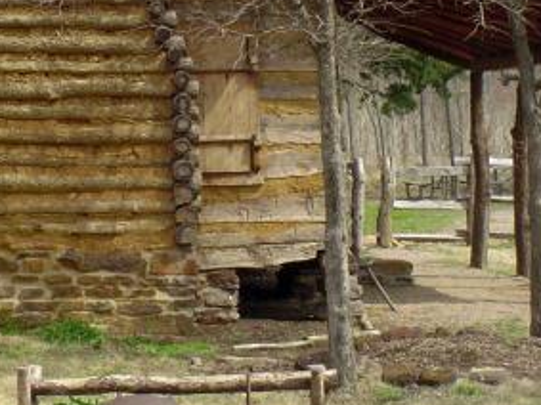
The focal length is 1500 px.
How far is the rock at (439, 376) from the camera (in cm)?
1257.8
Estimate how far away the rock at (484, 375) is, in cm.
1278.1
